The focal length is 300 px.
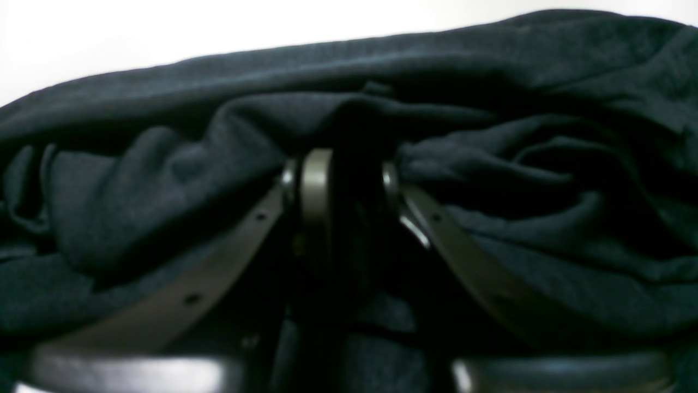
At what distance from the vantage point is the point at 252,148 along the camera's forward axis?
117 mm

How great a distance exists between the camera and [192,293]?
0.189 feet

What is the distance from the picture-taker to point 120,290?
119 millimetres

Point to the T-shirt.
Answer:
[137, 180]
